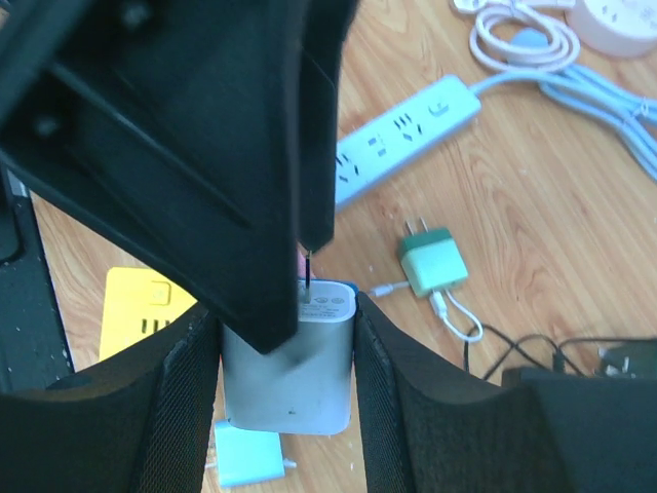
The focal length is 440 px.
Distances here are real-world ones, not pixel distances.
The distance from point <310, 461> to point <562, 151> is 354 mm.
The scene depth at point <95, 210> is 92 mm.
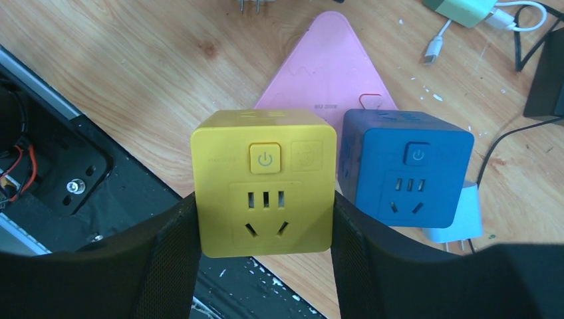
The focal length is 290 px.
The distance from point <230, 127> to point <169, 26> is 180 mm.
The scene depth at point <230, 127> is 112 mm.
